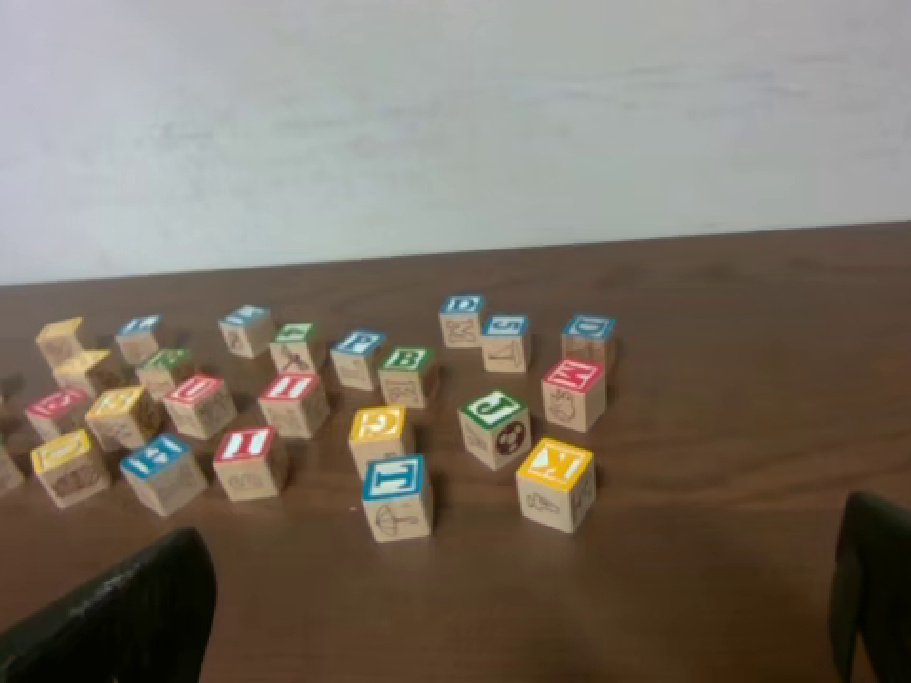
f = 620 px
Question: In this picture, the yellow-faced cube @ (x=67, y=461) is left of the gripper or right? Tell me briefly.
Answer: Left, no doubt.

Question: How far to go forward till I'm level with the yellow-faced cube @ (x=67, y=461) (cm)? A rough figure will do. Tell me briefly.
Answer: About 22 cm along the axis.

